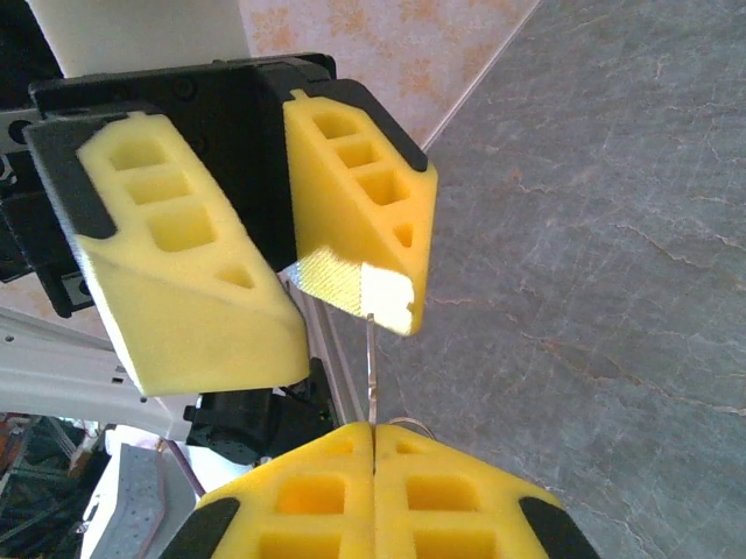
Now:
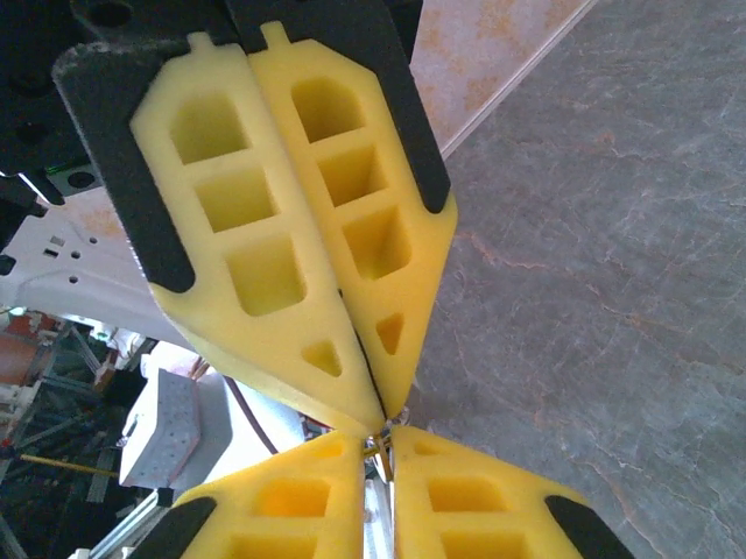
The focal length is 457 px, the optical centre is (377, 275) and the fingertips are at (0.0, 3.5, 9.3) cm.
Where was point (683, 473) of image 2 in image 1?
[599, 489]
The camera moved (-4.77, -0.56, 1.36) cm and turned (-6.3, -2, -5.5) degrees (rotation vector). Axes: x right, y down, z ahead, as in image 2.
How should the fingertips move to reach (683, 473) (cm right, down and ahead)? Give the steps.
Same point in image 1: (599, 489)
Lens distortion: small
With the camera's turn undone = (599, 489) rotated by (6.3, 2, 5.5) degrees = (589, 454)
Disparity in x = 589 - 683 = -94 px
Pixels from centre = 589 - 377 = 212 px
Depth = (focal length * move right - pixels from centre * move ahead) / disparity = (457 * (-4.77) - 212 * 1.36) / (-94) = (-2179.89 - 288.32) / (-94) = -2468.21 / (-94) = 26.3 cm
Right of the camera: about 17.8 cm
Down from the camera: about 11.5 cm
Offset = (right, down, depth) - fingertips = (17.8, 11.5, 26.3) - (0.0, 3.5, 9.3) = (17.8, 8.0, 17.0) cm
Between the fingers? no
